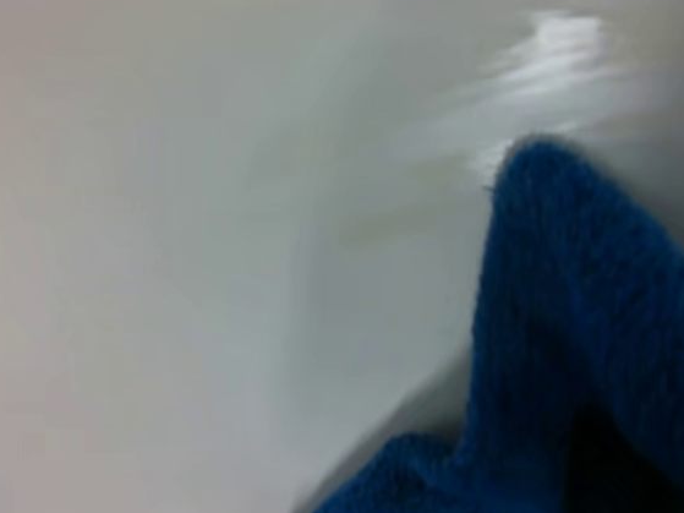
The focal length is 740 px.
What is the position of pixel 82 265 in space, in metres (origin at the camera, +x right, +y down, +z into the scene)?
(-0.050, 0.002, 0.146)

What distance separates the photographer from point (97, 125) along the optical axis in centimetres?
13.5

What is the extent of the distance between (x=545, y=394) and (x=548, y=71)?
0.164 ft

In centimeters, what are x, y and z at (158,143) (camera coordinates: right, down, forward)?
(-3.3, -2.0, 13.3)

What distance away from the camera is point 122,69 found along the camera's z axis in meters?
0.13

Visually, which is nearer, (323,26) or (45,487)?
(323,26)

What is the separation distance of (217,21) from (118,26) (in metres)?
0.02

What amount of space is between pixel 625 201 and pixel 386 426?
0.06 meters

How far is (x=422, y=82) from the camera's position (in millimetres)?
120

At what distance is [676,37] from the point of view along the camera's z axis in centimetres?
11.0

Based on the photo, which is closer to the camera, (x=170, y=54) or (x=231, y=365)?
(x=170, y=54)

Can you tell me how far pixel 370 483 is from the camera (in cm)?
13.9

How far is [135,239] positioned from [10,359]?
0.141 ft

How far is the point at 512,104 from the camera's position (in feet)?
0.39

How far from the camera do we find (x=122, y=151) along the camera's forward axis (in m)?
0.14

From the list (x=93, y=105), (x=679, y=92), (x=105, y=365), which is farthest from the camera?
(x=105, y=365)

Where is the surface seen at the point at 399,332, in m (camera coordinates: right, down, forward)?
(0.011, 0.014, 0.137)

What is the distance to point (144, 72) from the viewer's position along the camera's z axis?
129 millimetres

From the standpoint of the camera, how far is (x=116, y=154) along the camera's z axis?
136 millimetres

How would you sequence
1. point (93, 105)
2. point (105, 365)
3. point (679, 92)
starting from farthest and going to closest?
point (105, 365), point (93, 105), point (679, 92)

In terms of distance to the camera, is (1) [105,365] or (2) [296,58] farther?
(1) [105,365]

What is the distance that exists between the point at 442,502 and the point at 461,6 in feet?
0.27

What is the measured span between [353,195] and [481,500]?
0.182ft
